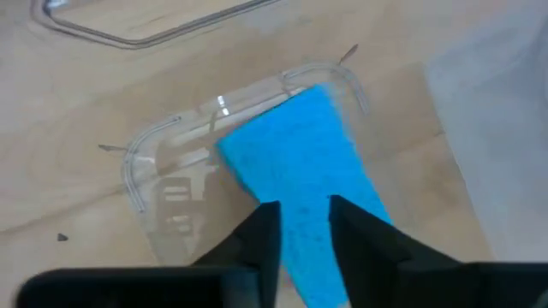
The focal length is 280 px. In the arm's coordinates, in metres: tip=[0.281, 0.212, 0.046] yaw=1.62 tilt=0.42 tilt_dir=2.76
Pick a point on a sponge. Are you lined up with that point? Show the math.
Sponge: at (299, 154)
Where the gripper would land: (286, 197)
Gap right in the image: about 0.007 m
Gap up in the image: about 0.022 m
Image right, in the arm's axes = (cos(yaw), sin(yaw)) = (cos(1.62), sin(1.62)) = (-0.049, 0.999)
Image up, in the arm's axes = (-sin(yaw), cos(yaw)) = (-0.999, -0.049)
Move = gap right * image right + gap up * image up = 0.007 * (-0.049, 0.999) + 0.022 * (-0.999, -0.049) = (-0.022, 0.006) m
Goal = tip + move = (0.281, 0.212) + (-0.022, 0.006) = (0.259, 0.218) m
Length of the move = sqrt((-0.022)^2 + 0.006^2) = 0.023 m
Lined up (within 0.02 m)? 0.023 >= 0.02, so no
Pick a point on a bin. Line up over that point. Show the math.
Bin: at (146, 171)
Where the gripper would land: (286, 197)
Gap right in the image: about -0.073 m
Gap up in the image: about 0.014 m
Image right, in the arm's axes = (cos(yaw), sin(yaw)) = (cos(1.62), sin(1.62)) = (-0.049, 0.999)
Image up, in the arm's axes = (-sin(yaw), cos(yaw)) = (-0.999, -0.049)
Move = gap right * image right + gap up * image up = -0.073 * (-0.049, 0.999) + 0.014 * (-0.999, -0.049) = (-0.010, -0.074) m
Goal = tip + move = (0.281, 0.212) + (-0.010, -0.074) = (0.271, 0.138) m
Length of the move = sqrt((-0.010)^2 + (-0.074)^2) = 0.075 m
Lined up before the move (within 0.02 m)? 0.075 >= 0.02, so no
